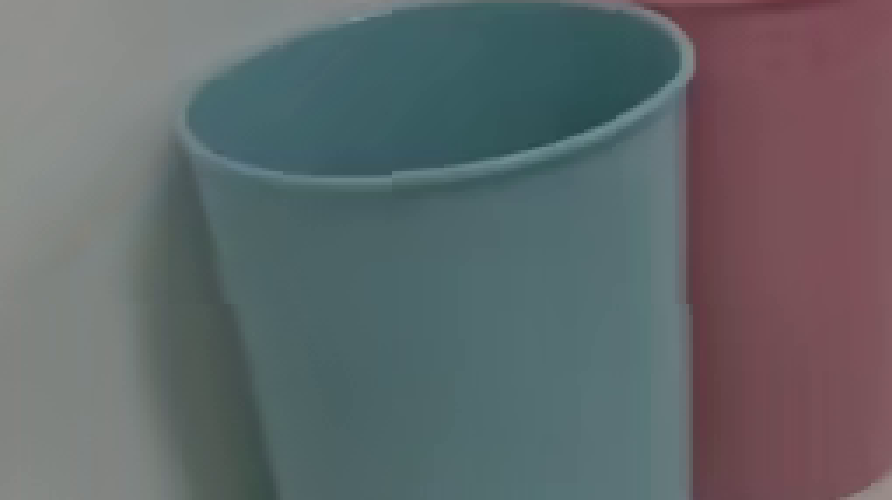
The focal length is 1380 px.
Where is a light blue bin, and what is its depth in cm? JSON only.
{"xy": [449, 379], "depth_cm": 40.9}
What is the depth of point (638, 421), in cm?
44.2
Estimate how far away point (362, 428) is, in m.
0.426
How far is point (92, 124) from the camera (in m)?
0.462
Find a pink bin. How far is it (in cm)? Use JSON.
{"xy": [774, 180], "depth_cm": 49.7}
